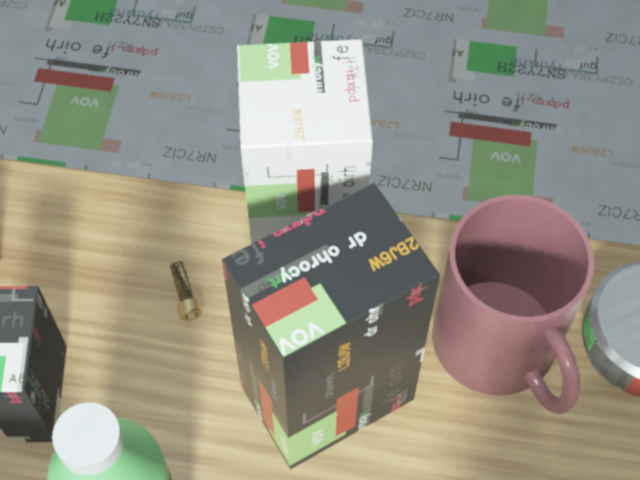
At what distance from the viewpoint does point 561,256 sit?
686 mm

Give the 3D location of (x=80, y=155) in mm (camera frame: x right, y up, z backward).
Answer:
(-356, 125, -1681)

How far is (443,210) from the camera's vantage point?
1.637 m

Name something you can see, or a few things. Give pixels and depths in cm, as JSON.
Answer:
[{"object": "mug", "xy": [515, 278], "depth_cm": 74.4}]

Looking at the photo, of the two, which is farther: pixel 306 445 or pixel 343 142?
pixel 306 445

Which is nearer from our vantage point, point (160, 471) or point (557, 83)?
point (160, 471)

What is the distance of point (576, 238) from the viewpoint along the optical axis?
0.657 metres

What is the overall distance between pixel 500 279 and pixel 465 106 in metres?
1.007

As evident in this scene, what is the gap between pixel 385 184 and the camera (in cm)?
165.8

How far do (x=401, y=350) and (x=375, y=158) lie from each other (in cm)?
106.8

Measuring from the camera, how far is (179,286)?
0.745 m

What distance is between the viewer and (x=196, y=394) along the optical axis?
2.363ft

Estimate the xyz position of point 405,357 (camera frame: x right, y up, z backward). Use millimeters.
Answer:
(48, -67, -641)

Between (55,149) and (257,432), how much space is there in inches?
42.16

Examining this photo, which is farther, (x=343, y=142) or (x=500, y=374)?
(x=500, y=374)

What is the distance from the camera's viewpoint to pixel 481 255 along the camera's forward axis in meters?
0.718

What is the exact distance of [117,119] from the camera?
1712mm

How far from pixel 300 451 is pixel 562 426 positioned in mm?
168
